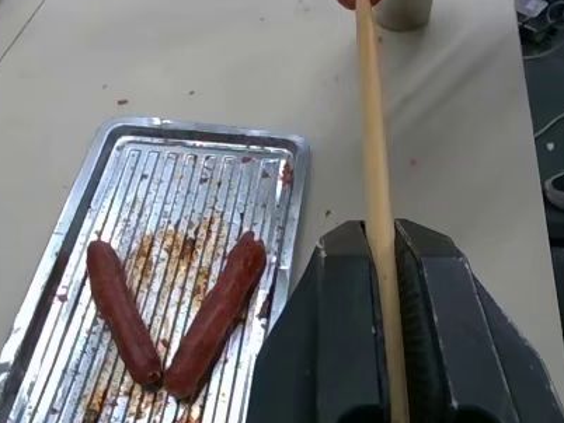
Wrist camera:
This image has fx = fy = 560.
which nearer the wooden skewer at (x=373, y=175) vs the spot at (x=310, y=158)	The wooden skewer at (x=373, y=175)
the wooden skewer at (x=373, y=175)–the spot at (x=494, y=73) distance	12.8 inches
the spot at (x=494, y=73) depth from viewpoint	15.0 inches
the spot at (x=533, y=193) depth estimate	12.4 inches
